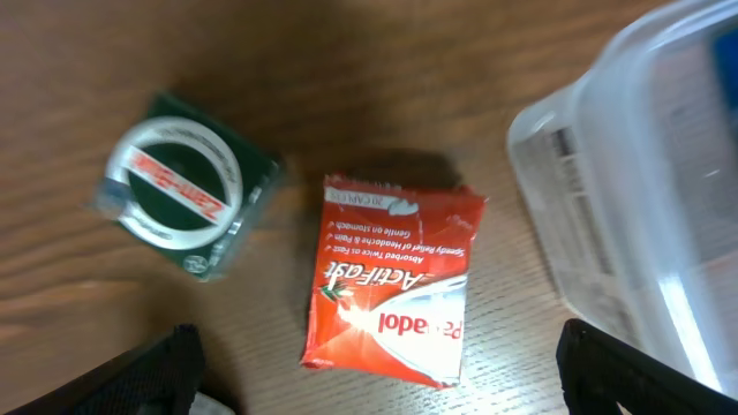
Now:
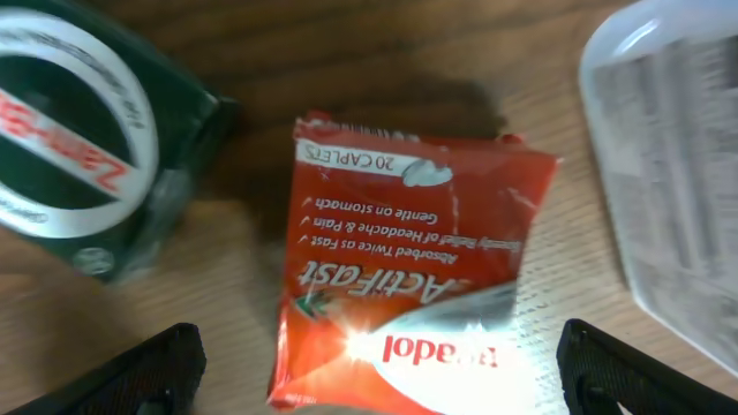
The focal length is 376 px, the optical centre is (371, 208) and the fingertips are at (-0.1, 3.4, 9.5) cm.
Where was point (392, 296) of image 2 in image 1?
[383, 285]
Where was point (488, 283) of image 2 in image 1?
[444, 276]
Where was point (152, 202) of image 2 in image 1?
[235, 227]
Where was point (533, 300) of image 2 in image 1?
[491, 304]
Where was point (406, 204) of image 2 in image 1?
[390, 225]
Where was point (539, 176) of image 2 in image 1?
[474, 209]
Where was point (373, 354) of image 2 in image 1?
[371, 326]
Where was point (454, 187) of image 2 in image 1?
[420, 215]
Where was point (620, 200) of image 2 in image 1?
[542, 228]
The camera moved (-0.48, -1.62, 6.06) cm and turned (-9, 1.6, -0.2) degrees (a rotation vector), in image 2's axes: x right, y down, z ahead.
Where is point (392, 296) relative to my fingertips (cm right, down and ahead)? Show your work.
Match in image 1: (383, 285)
Lens distortion: small
Without the rotation = (383, 285) rotated by (9, -1.6, 0.2) degrees = (372, 225)
Parallax in y = 225 - 296 = -71 px
Pixels from centre = 225 - 208 = 17 px
Depth = (focal length * move down - pixels from centre * move ahead) / parallax = (376 * (-1.62) - 17 * 6.06) / (-71) = (-609.12 - 103.02) / (-71) = -712.14 / (-71) = 10.0 cm
Right of the camera = (x - centre x) * depth / focal length = (392 - 371) * 10.0 / 376 = 0.6 cm
Down from the camera = (y - centre y) * depth / focal length = (296 - 208) * 10.0 / 376 = 2.3 cm
From the fingertips = (right, down, depth) - fingertips = (0.6, 2.3, 10.0) - (-0.1, 3.4, 9.5) = (0.7, -1.1, 0.5) cm
Between the fingers? maybe
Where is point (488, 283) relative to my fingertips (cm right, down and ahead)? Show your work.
Match in image 1: (444, 276)
Lens distortion: small
Without the rotation = (444, 276) rotated by (9, -1.6, 0.2) degrees = (432, 216)
Parallax in y = 216 - 283 = -67 px
Pixels from centre = 216 - 208 = 8 px
Depth = (focal length * move down - pixels from centre * move ahead) / parallax = (376 * (-1.62) - 8 * 6.06) / (-67) = (-609.12 - 48.48) / (-67) = -657.6 / (-67) = 9.8 cm
Right of the camera = (x - centre x) * depth / focal length = (488 - 371) * 9.8 / 376 = 3.0 cm
Down from the camera = (y - centre y) * depth / focal length = (283 - 208) * 9.8 / 376 = 2.0 cm
From the fingertips = (right, down, depth) - fingertips = (3.0, 2.0, 9.8) - (-0.1, 3.4, 9.5) = (3.1, -1.4, 0.3) cm
Between the fingers? maybe
